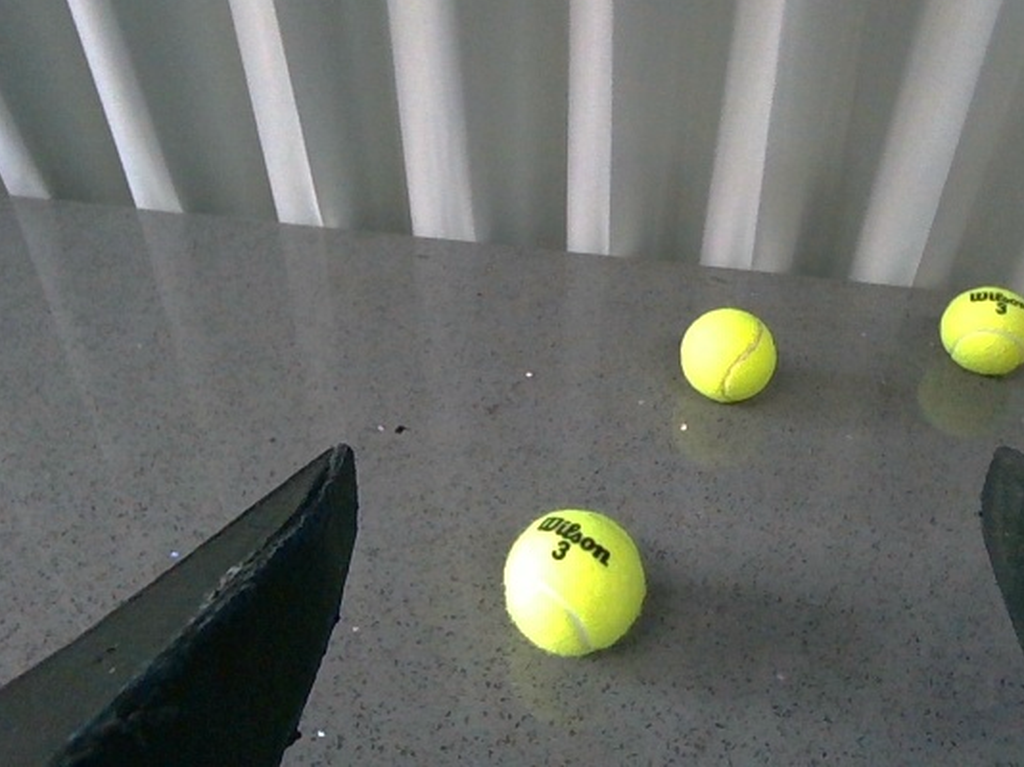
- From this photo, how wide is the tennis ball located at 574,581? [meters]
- Around 0.067 meters across.
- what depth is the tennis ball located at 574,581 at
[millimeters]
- The camera is 343 millimeters from the tennis ball located at 574,581.
